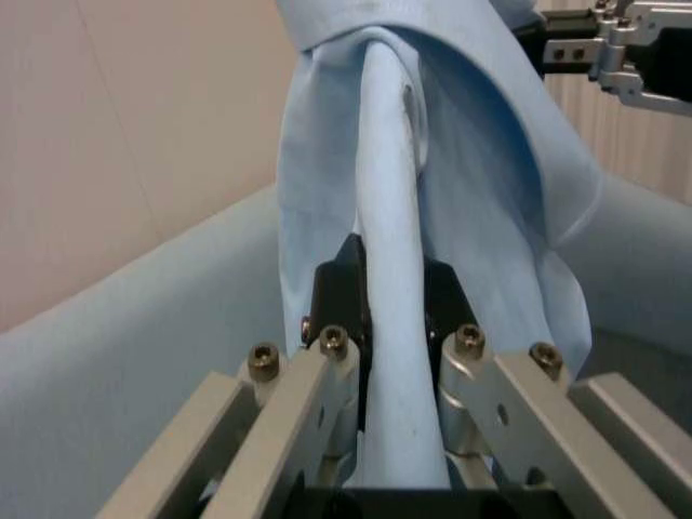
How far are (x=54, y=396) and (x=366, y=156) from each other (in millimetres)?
429

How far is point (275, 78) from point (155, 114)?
0.205 m

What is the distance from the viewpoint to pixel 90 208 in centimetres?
46.4

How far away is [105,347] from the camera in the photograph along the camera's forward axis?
0.402m

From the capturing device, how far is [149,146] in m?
0.497

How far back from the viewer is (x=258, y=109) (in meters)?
0.600

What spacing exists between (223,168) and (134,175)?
13.0cm

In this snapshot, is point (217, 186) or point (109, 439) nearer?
point (109, 439)

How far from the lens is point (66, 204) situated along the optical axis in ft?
1.466

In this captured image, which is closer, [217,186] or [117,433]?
[117,433]

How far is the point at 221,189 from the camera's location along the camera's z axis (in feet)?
1.894

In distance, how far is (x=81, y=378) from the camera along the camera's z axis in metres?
0.389

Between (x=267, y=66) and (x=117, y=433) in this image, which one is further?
(x=267, y=66)

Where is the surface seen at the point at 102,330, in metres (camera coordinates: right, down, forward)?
(-0.280, 0.060, 0.404)

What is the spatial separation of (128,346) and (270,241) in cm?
20.6

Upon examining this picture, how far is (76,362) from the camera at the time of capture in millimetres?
388

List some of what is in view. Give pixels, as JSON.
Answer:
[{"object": "shirt", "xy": [390, 271]}]

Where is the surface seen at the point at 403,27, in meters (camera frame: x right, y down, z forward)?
(0.024, -0.070, 0.138)
